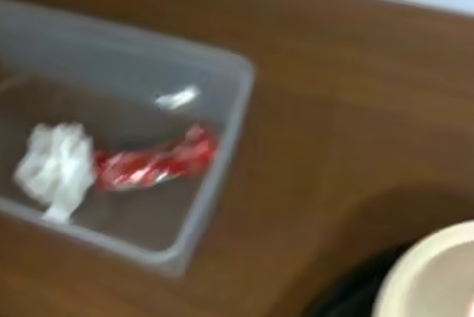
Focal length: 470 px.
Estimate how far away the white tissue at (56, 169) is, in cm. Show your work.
Real size ≈ 8.2 cm
Endpoints: (43, 202), (76, 124)
Size in pixels = √((76 - 43)² + (202 - 124)²) = 85 px
Depth = focal length × real size / size in pixels = 470 × 8.2 / 85 = 45.3 cm
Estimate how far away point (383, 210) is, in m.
0.43
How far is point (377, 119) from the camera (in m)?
0.47
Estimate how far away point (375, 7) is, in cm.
52.2
